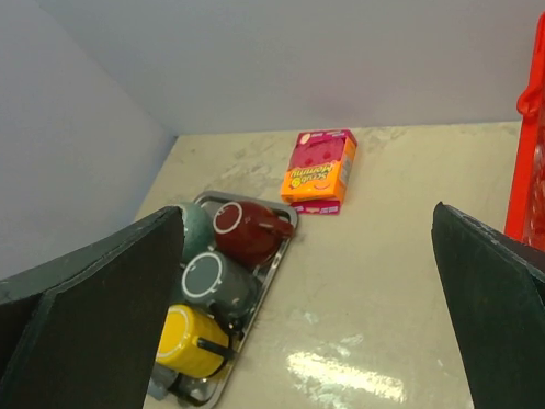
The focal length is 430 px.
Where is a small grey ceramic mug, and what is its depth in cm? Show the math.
Position in the image: (215, 281)
Edge pixels: (185, 268), (255, 303)
Apparent size = √((255 - 185)² + (303 - 268)²) = 78 px
Real size ≈ 12.2 cm
Depth = focal length × real size / apparent size = 430 × 12.2 / 78 = 67.3 cm
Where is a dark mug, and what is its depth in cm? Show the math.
Position in the image: (251, 233)
Edge pixels: (217, 211), (275, 250)
Apparent size = √((275 - 217)² + (250 - 211)²) = 70 px
Real size ≈ 11.6 cm
Depth = focal length × real size / apparent size = 430 × 11.6 / 70 = 71.3 cm
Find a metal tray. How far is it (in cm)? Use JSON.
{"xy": [197, 396], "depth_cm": 63.5}
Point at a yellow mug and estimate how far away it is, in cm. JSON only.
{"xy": [193, 348], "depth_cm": 59.6}
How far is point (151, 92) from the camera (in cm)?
94.2
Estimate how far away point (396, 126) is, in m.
0.778
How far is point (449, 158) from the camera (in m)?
0.694
